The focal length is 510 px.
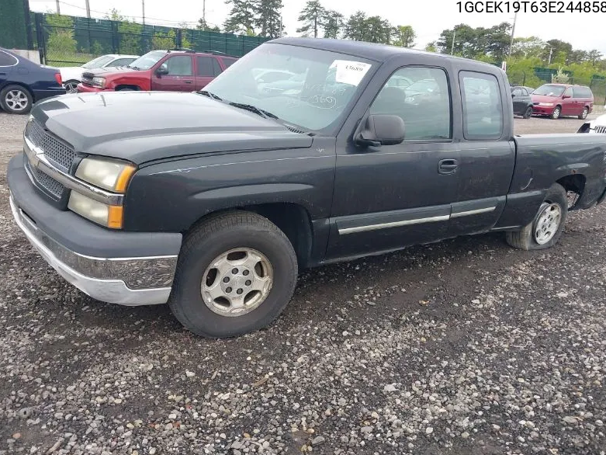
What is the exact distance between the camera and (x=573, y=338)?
359cm

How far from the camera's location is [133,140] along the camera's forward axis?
270cm

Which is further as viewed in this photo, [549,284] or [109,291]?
[549,284]

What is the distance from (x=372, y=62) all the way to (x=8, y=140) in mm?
7253

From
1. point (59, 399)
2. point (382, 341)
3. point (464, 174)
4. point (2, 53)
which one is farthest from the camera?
point (2, 53)

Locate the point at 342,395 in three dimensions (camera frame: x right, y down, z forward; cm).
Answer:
(22, 91, 279)

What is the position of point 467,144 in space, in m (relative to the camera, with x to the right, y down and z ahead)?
(1.28, -0.65, 4.01)

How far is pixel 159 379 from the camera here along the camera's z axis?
2766mm

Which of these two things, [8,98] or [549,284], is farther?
[8,98]

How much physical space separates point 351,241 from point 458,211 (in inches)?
42.6

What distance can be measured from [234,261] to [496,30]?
63.9 meters

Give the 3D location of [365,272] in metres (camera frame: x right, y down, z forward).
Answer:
(0.53, 0.38, 4.35)

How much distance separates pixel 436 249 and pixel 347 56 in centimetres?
220

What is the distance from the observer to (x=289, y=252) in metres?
3.20

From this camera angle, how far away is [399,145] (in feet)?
11.7

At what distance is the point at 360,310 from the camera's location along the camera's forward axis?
3709 millimetres

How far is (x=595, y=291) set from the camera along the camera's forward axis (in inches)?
174

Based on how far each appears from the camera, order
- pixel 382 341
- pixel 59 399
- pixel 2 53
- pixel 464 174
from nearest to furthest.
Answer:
pixel 59 399 → pixel 382 341 → pixel 464 174 → pixel 2 53

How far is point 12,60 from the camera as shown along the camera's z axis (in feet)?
36.2

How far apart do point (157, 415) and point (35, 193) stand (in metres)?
1.58

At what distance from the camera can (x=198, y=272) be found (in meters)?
2.91

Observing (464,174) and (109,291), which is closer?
(109,291)

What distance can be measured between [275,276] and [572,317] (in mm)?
2361
